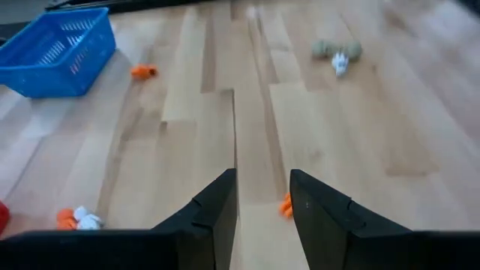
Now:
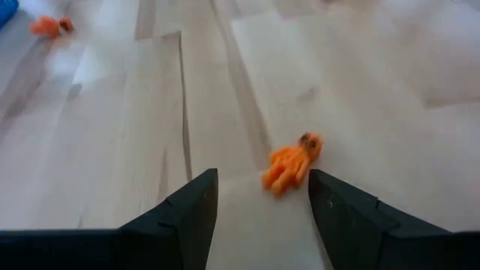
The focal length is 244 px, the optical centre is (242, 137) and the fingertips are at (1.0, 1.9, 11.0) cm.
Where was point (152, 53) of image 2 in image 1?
[214, 105]
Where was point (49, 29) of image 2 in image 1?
[142, 74]
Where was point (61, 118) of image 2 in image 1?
[157, 147]
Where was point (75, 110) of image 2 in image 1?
[165, 142]
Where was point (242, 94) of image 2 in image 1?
[273, 149]
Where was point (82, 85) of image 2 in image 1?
[167, 123]
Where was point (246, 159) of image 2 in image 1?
[270, 193]
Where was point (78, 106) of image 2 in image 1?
[166, 140]
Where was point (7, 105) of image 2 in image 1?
[121, 130]
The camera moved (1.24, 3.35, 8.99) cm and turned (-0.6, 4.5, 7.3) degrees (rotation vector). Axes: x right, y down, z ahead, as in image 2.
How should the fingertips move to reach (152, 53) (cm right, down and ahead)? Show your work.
In image 1: (214, 105)
Lens distortion: small
Without the rotation = (214, 105) rotated by (0.6, -4.5, -7.3) degrees = (190, 107)
Disparity in y = 107 - 53 = 54 px
Pixels from centre = 107 - 137 = -30 px
Depth = (focal length * move down - pixels from centre * move ahead) / disparity = (244 * 3.35 - (-30) * 8.99) / 54 = (817.4 - (-269.7)) / 54 = 1087.1 / 54 = 20.1 cm
Right of the camera = (x - centre x) * depth / focal length = (152 - 242) * 20.1 / 244 = -7.4 cm
Down from the camera = (y - centre y) * depth / focal length = (53 - 137) * 20.1 / 244 = -6.9 cm
Offset = (right, down, depth) - fingertips = (-7.4, -6.9, 20.1) - (1.0, 1.9, 11.0) = (-8.4, -8.8, 9.1) cm
Between the fingers? no
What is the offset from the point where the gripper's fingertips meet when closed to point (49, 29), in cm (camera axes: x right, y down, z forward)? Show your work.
In image 1: (142, 74)
Lens distortion: small
Without the rotation = (142, 74) rotated by (0.6, -4.5, -7.3) degrees = (111, 84)
Disparity in x = 111 - 49 = 62 px
Pixels from centre = 111 - 242 = -131 px
Depth = (focal length * move right - pixels from centre * move ahead) / disparity = (244 * 1.24 - (-131) * 8.99) / 62 = (302.56 - (-1177.69)) / 62 = 1480.25 / 62 = 23.9 cm
Right of the camera: about -19.1 cm
Down from the camera: about -10.7 cm
Offset = (right, down, depth) - fingertips = (-19.1, -10.7, 23.9) - (1.0, 1.9, 11.0) = (-20.1, -12.6, 12.9) cm
Between the fingers? no
